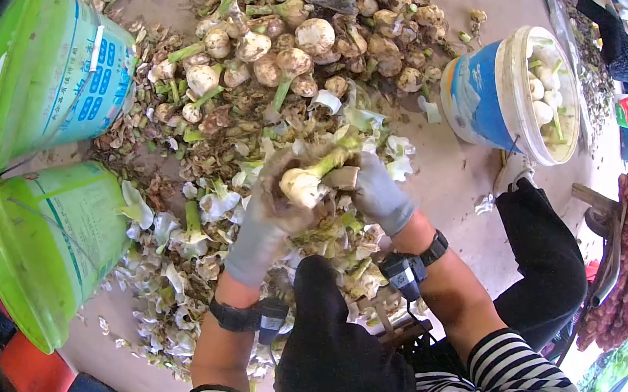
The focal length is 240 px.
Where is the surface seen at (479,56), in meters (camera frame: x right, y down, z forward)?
(0.309, -0.263, 0.316)

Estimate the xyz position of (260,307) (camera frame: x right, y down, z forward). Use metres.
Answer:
(-0.068, 0.139, 0.273)

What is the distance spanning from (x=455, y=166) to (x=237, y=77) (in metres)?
0.51

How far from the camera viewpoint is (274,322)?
0.28 meters

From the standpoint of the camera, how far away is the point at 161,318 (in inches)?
17.60

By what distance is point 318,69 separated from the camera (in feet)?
1.35

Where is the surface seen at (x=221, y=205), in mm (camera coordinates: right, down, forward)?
(-169, 17, 420)

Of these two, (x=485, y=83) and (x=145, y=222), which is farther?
(x=145, y=222)

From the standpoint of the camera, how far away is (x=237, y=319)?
263 millimetres

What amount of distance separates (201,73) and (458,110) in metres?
0.50

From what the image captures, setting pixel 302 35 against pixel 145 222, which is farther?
pixel 145 222

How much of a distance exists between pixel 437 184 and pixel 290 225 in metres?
0.41

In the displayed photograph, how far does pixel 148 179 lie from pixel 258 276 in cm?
35.3

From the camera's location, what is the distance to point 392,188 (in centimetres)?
27.2

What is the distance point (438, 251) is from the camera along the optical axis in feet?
0.89

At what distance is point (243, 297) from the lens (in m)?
0.28

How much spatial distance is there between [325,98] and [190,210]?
33.6 centimetres

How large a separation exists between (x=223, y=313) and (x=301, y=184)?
0.19 metres

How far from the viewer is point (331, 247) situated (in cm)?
43.2

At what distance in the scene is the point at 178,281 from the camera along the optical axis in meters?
0.44
